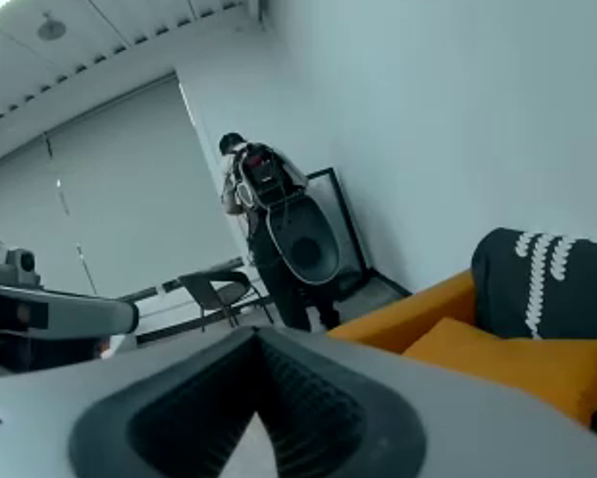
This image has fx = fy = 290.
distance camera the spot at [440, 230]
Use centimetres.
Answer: 118.2 centimetres.
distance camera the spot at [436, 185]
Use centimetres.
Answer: 108.7 centimetres.
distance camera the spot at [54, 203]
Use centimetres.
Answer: 232.9 centimetres.
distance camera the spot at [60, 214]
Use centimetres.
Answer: 235.5 centimetres.
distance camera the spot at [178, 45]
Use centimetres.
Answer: 216.1 centimetres.
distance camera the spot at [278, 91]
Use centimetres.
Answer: 232.3 centimetres.
